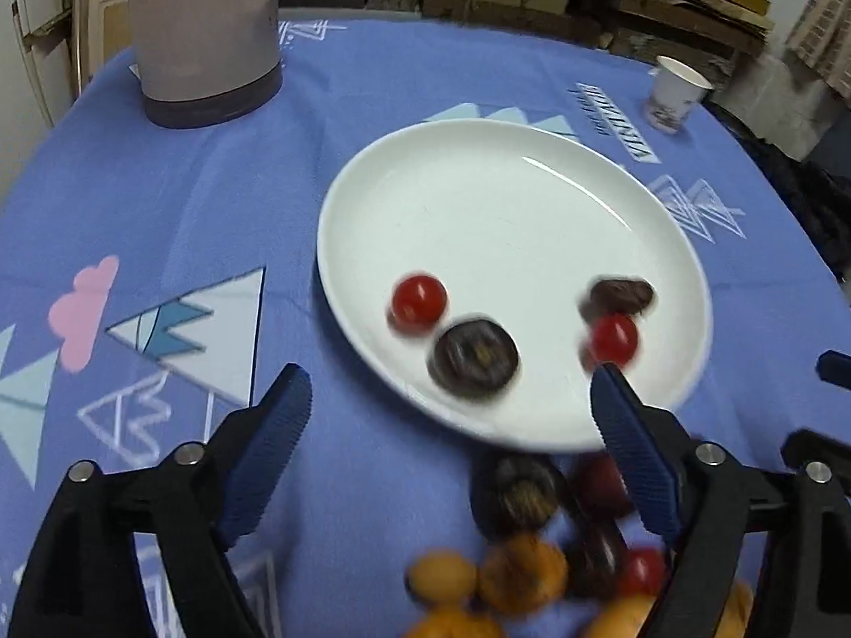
Operator: What's the dark round fruit at (476, 355)'s width in cm? No need to be exact.
Robot: Roughly 4cm
Operator: What's the red cherry tomato's width in cm? No need to be exact.
Robot: Roughly 3cm
Operator: What's the camera's distance to the white plate in cm? No need to be exact.
Robot: Roughly 33cm
Operator: Which is nearer to the camera, would you say: the table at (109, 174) or the dark round fruit at (476, 355)?
Robot: The dark round fruit
Operator: What's the camera's distance to the dark oblong fruit at (622, 295) in cm? No need to be exact.
Robot: Roughly 24cm
